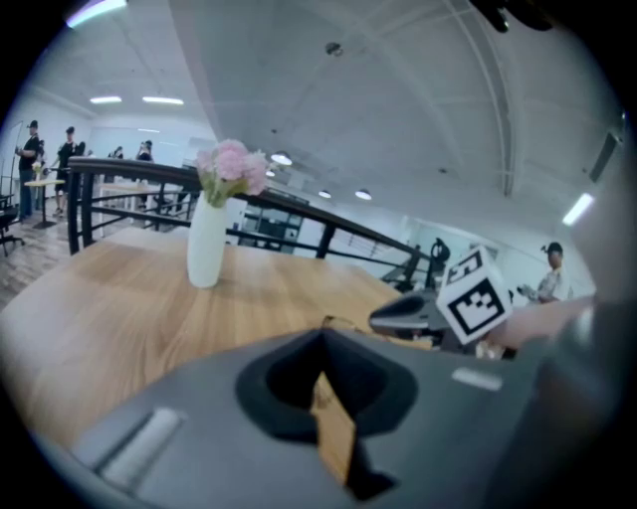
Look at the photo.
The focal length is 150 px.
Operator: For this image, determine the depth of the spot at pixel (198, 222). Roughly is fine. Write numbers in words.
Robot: Twenty-three centimetres.
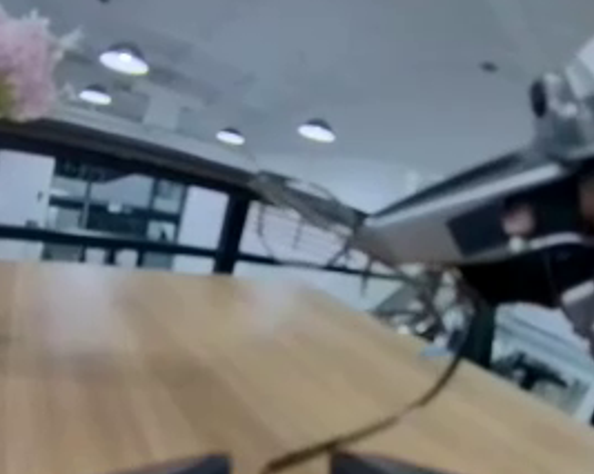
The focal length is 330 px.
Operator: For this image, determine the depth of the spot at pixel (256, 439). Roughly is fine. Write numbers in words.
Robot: Twenty-four centimetres.
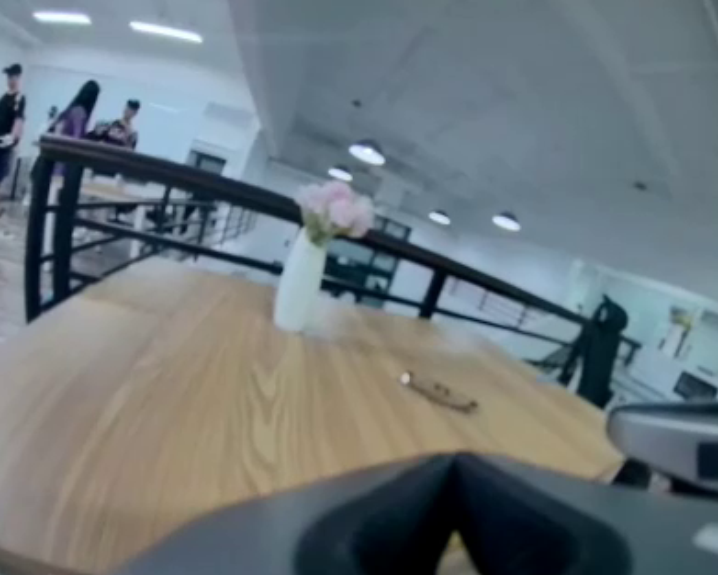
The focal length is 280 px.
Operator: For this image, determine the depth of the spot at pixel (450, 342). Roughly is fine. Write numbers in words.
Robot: Eighty-one centimetres.
